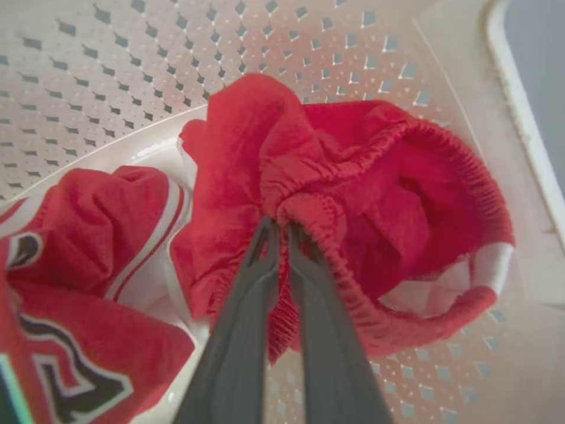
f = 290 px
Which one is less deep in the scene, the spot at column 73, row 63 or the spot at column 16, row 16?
The spot at column 16, row 16
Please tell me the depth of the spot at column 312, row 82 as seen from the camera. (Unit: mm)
Approximately 174mm
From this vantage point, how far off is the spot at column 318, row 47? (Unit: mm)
Approximately 148mm
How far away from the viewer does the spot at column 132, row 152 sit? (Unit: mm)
Approximately 200mm
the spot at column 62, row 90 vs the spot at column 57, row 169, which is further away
The spot at column 57, row 169
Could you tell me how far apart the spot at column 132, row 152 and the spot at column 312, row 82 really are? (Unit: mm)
Approximately 129mm
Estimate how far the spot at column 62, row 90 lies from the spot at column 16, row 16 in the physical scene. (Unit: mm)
Approximately 42mm
